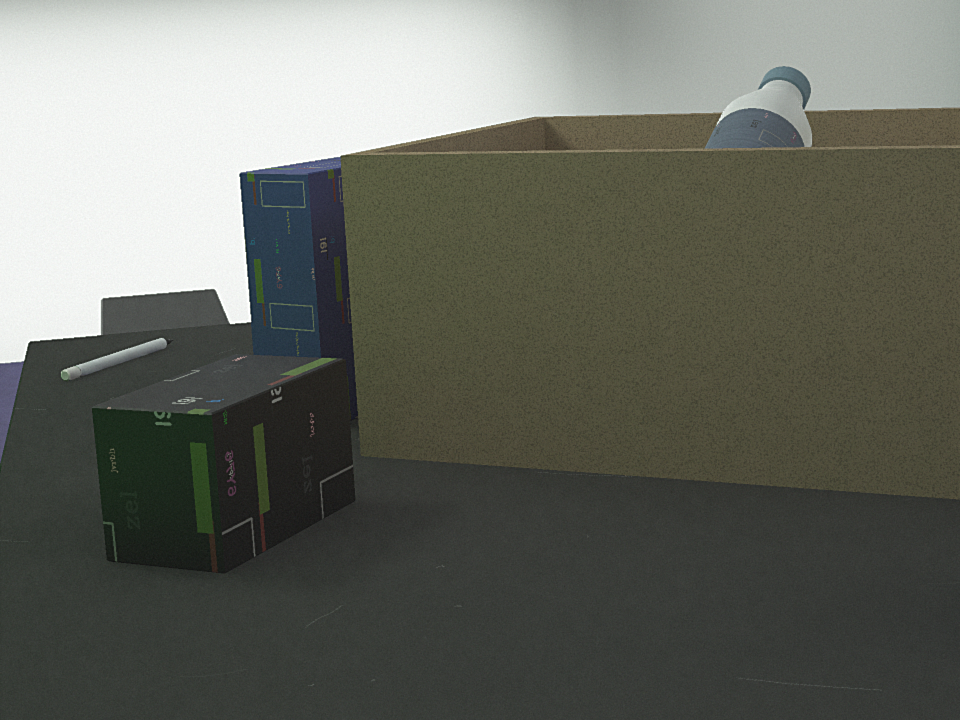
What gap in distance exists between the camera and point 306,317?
3.502ft

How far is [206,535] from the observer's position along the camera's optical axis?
0.809 meters

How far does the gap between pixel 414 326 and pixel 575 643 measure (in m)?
0.315

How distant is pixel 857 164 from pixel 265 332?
39.9 centimetres

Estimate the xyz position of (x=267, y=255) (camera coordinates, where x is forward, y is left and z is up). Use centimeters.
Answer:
(107.6, 12.8, 6.3)

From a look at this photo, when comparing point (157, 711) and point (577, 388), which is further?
point (577, 388)

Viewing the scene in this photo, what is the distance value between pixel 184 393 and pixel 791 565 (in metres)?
0.291

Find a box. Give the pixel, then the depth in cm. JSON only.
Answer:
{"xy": [223, 461], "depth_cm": 80.4}

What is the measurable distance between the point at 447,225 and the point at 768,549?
0.264m

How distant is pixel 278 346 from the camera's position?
1.085 m

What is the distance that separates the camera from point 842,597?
735 millimetres

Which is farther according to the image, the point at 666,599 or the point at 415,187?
the point at 415,187

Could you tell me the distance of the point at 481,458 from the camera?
0.975 m

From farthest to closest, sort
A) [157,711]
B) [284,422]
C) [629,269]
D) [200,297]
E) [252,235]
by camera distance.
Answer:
[200,297] → [252,235] → [629,269] → [284,422] → [157,711]

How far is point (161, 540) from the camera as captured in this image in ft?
2.692

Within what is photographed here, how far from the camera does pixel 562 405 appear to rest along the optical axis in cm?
94.7

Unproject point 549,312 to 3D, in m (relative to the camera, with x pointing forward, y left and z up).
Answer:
(0.939, -0.037, 0.025)

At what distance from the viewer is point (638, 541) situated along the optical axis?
82.4 centimetres
